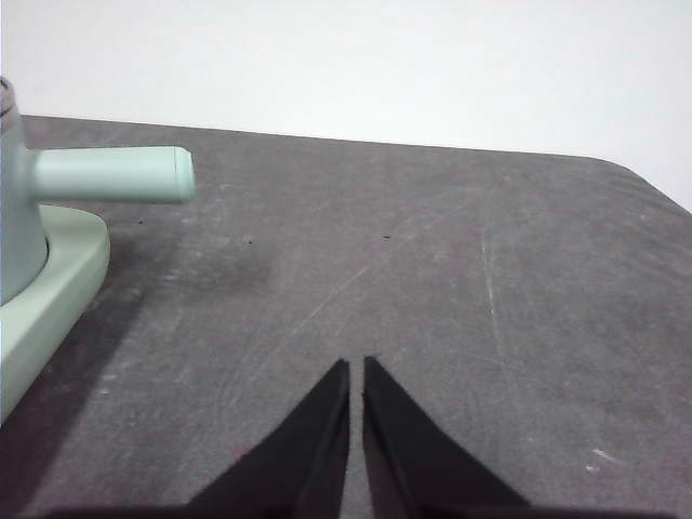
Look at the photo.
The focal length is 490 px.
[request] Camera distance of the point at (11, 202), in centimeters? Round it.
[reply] 24
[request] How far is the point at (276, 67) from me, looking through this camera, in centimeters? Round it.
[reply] 66
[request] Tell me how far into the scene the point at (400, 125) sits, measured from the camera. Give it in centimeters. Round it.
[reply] 71
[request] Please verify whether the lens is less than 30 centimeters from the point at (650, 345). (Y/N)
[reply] N.
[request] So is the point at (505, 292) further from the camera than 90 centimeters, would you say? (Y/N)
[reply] N.
